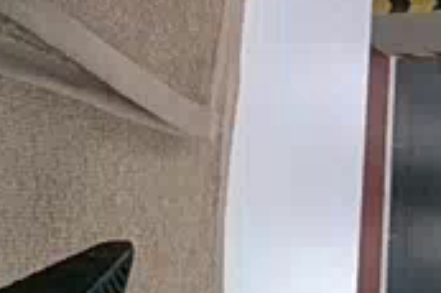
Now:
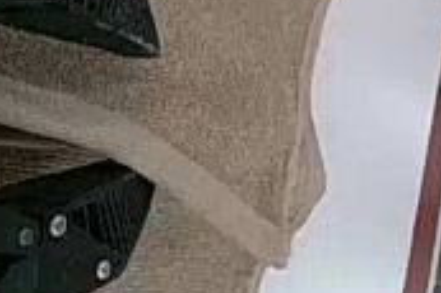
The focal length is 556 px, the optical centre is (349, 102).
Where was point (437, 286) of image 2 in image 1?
[390, 242]
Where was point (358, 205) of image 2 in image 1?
[309, 147]
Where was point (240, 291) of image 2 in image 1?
[213, 227]
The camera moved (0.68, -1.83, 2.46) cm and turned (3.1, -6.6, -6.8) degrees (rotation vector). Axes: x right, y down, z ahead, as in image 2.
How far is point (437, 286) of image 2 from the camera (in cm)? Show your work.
Same point in image 1: (390, 242)
Lens distortion: small
Corrected for the turn = (390, 242) rotated by (-3.1, 6.6, 6.8) degrees = (437, 284)
Disparity in y = 284 - 286 = -2 px, too small to triangulate
Depth by eye: about 310.5 cm
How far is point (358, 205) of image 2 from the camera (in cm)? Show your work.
Same point in image 1: (309, 147)
Lens distortion: small
Corrected for the turn = (309, 147) rotated by (-3.1, 6.6, 6.8) degrees = (366, 176)
Disparity in y = 176 - 205 = -29 px
Pixels from centre = 176 - 102 = 74 px
Depth = (focal length * move down - pixels from centre * move ahead) / disparity = (556 * (-1.83) - 74 * 2.46) / (-29) = (-1017.48 - 182.04) / (-29) = -1199.52 / (-29) = 41.4 cm
